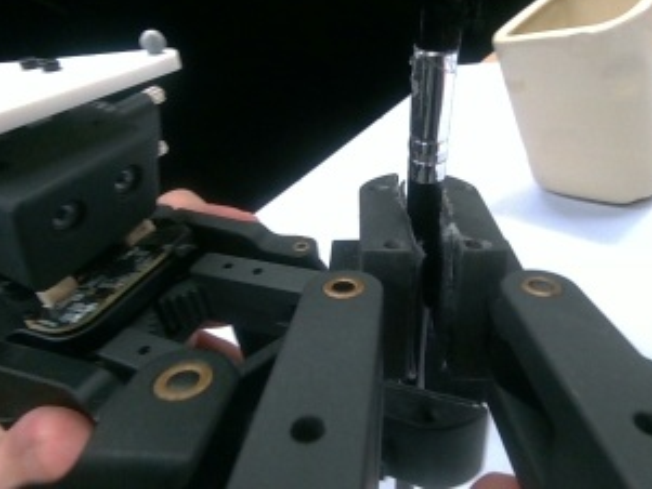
Suppose the cup at pixel [596, 48] is rotated so it points at the silver ferrule at pixel [434, 74]. Does it then point left or right in the camera's view?
Left.

If the gripper were directly over the silver ferrule at pixel [434, 74] but should be over the cup at pixel [596, 48], which way should it shift to correct the error, left or right?
Right.

